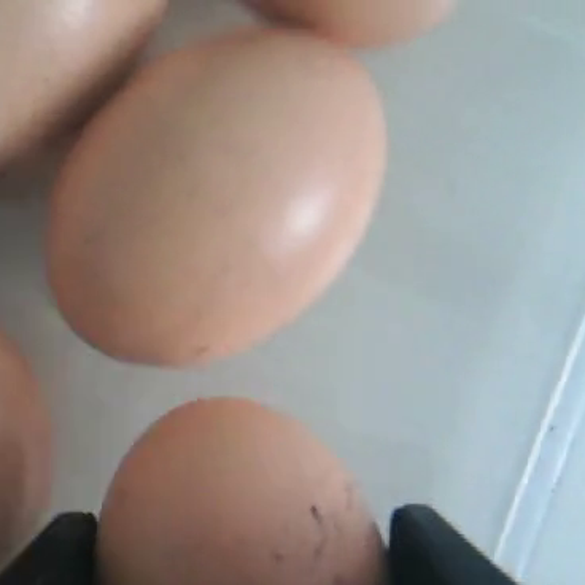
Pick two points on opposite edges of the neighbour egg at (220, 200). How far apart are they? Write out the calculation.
True size ~ 4.4 cm
Edges: (116, 96), (316, 296)
Size in the image = sqrt((316 - 116)**2 + (296 - 96)**2) = 283 px
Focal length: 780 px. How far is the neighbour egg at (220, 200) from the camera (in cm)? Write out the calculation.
Depth = focal length * true size / size in the image = 780 * 4.4 / 283 = 12.1 cm
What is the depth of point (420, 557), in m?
0.10
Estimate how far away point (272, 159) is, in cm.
11.3
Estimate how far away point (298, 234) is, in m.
0.12
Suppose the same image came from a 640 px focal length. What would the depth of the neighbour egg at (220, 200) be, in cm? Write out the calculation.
Depth = focal length * true size / size in the image = 640 * 4.4 / 283 = 10.0 cm
